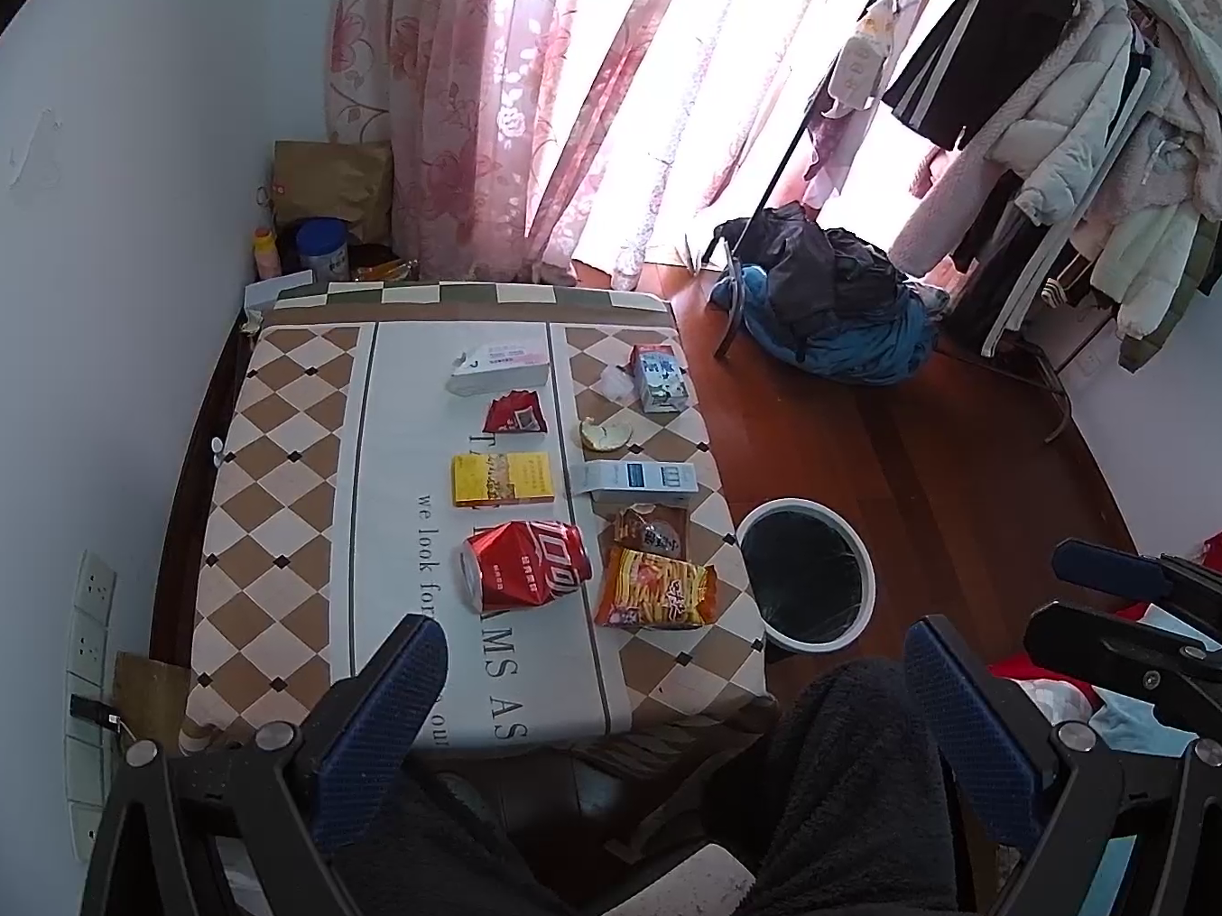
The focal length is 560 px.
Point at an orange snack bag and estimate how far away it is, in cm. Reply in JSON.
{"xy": [658, 590], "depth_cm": 52.3}
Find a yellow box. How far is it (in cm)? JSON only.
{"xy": [503, 479], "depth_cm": 54.6}
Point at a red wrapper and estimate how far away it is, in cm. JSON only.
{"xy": [516, 416], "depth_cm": 57.0}
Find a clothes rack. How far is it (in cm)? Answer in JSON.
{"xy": [1076, 116], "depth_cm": 75.9}
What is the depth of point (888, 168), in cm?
139.7
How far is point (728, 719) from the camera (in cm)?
51.5
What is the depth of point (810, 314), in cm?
128.4
